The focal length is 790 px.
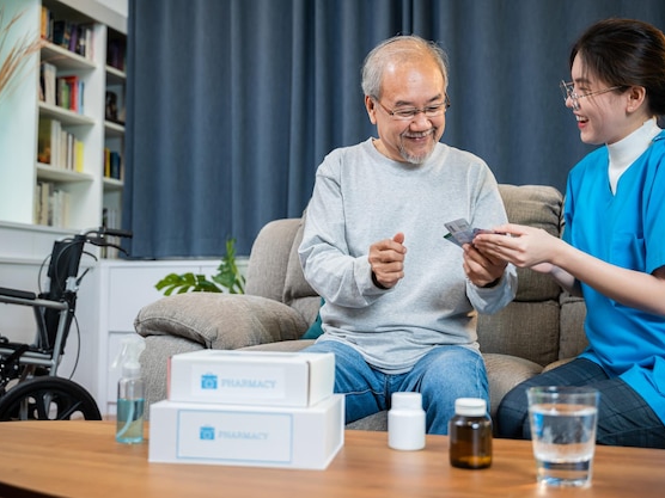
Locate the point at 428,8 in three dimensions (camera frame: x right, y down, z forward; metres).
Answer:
(0.44, -1.09, 3.58)

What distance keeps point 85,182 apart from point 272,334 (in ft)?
7.91

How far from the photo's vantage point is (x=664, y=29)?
3115 mm

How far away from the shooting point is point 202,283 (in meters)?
3.41

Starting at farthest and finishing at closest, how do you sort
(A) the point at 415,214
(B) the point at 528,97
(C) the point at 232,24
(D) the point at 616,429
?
(C) the point at 232,24 → (B) the point at 528,97 → (A) the point at 415,214 → (D) the point at 616,429

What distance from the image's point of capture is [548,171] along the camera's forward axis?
3305 mm

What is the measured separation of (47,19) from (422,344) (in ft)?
10.1

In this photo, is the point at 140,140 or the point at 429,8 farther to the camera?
the point at 140,140

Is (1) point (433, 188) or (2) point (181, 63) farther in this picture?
(2) point (181, 63)

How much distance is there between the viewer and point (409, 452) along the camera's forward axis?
1.11 metres

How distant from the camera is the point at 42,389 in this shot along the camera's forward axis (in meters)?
2.58

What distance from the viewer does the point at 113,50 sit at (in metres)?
4.44

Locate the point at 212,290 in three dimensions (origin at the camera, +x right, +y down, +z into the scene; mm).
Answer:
(-512, 178, 3386)

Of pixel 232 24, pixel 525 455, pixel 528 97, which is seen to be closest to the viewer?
pixel 525 455

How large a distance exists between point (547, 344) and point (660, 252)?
82 cm

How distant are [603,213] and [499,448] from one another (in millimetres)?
715

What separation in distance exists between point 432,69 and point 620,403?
846 mm

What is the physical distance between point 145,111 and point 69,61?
447mm

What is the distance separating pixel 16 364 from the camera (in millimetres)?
2896

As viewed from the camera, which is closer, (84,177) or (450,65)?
(450,65)

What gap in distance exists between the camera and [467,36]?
137 inches

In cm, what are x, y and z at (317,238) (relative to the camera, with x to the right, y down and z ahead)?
(-3, -2, 182)

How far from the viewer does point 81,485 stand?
0.92 meters
